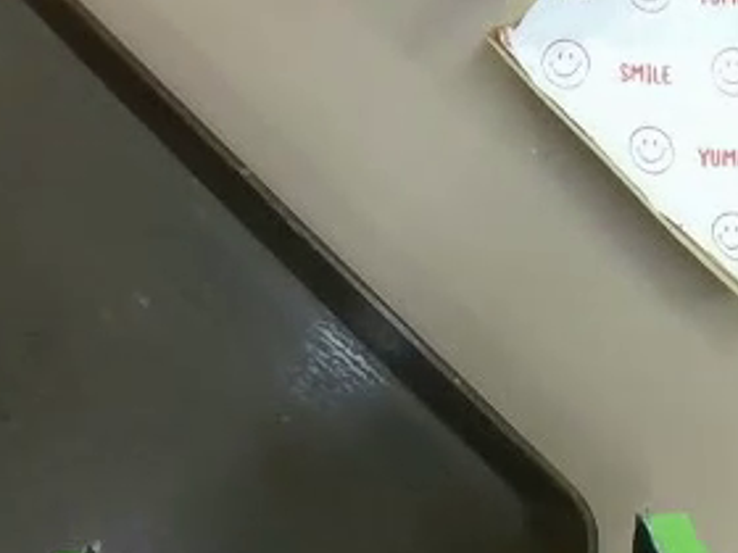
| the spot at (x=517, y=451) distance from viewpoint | 13.1 inches |
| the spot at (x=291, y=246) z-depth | 13.6 inches |
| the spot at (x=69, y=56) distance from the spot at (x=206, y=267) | 3.9 inches |
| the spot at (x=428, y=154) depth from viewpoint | 13.6 inches |
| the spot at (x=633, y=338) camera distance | 13.4 inches |
